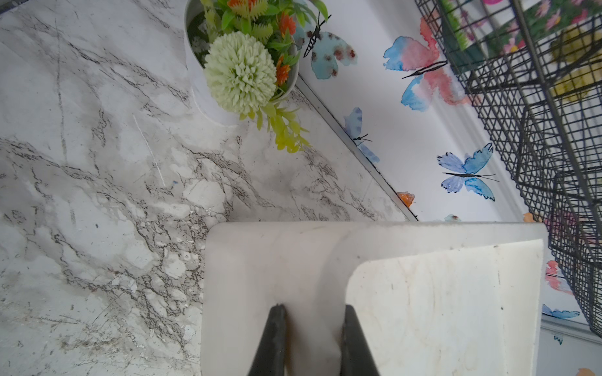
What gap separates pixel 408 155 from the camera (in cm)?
46.1

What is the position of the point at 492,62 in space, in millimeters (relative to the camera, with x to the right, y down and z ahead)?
(137, -84, 157)

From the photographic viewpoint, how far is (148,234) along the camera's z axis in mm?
275

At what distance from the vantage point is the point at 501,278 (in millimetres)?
229

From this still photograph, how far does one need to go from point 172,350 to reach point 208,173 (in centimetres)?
21.9

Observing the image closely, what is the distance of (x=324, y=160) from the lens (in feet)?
1.425

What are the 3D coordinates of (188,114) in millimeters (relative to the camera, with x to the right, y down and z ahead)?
(-159, -97, 313)

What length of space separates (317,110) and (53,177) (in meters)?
0.384

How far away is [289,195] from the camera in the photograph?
1.263 ft

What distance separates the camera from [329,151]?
1.457 ft

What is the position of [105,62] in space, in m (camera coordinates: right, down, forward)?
(-0.238, -0.143, 0.272)

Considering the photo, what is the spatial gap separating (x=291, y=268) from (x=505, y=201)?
543mm

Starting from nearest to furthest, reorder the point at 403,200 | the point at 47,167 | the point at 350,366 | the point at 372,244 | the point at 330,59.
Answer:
the point at 350,366
the point at 372,244
the point at 47,167
the point at 330,59
the point at 403,200

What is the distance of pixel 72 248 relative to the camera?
9.45 inches

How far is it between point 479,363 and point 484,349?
0.046 feet

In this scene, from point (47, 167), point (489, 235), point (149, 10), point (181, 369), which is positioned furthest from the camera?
point (149, 10)

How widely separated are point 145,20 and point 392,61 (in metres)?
0.353

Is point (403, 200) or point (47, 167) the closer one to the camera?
point (47, 167)

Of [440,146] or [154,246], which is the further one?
[440,146]

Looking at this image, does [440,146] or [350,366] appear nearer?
[350,366]

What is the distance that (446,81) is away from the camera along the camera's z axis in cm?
32.8

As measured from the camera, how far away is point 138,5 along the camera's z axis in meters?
0.298

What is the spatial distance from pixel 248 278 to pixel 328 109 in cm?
40.3
